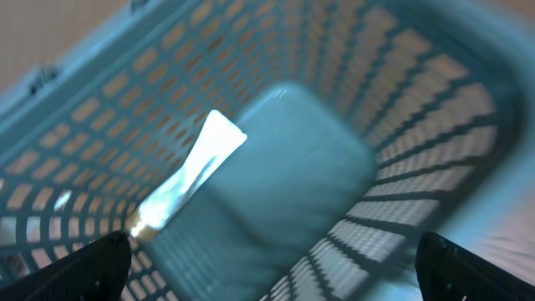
remaining TCP advance to the basket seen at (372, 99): 0.251 m
the basket horizontal side vs hand: right
